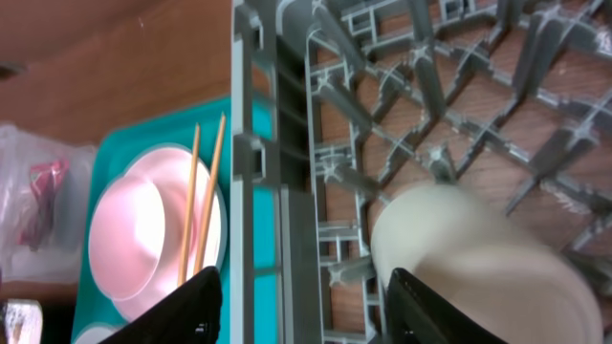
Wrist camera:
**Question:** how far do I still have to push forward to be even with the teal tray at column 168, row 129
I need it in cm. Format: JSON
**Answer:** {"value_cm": 28.4}

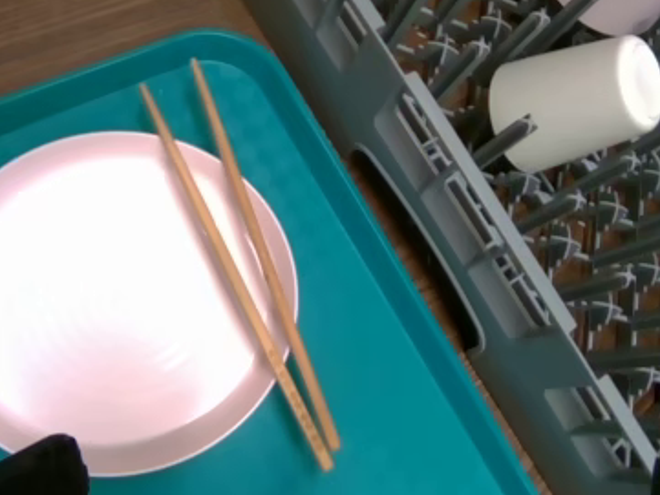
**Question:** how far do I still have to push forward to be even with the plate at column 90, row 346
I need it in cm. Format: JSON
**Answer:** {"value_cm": 19.8}

